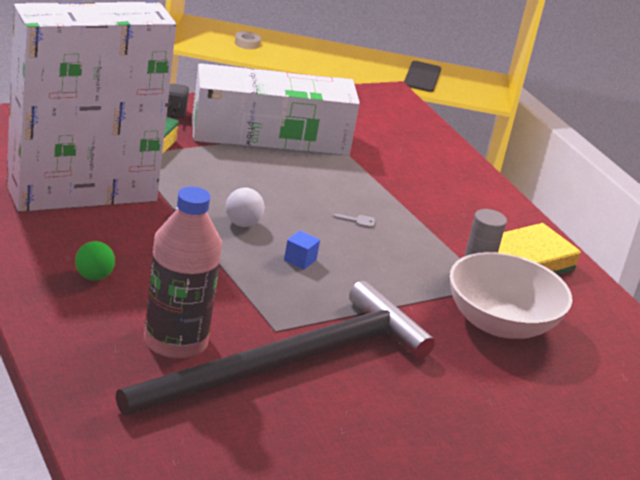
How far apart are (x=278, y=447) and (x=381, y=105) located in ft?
2.51

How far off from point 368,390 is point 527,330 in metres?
0.19

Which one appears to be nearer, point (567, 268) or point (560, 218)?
point (567, 268)

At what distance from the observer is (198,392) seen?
1239mm

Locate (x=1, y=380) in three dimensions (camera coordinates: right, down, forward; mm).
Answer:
(-579, 256, 2417)

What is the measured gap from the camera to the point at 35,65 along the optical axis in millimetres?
1384

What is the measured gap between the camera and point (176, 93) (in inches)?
67.20

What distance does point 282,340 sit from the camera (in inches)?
51.14

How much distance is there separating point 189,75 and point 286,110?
6.641ft

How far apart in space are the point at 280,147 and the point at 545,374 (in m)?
0.50

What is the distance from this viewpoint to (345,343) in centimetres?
133.4

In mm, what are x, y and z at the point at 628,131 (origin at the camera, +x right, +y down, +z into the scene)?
(881, -310, 3793)

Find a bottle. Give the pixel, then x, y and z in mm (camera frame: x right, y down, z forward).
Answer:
[183,278], at (-128, 36, 1242)

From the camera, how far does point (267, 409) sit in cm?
124.6

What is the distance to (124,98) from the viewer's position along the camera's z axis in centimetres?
144.7

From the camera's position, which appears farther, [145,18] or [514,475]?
[145,18]

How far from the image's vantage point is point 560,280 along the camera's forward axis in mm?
1441

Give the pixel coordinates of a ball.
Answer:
(244, 207)

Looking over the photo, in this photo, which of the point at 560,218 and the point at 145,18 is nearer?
the point at 145,18
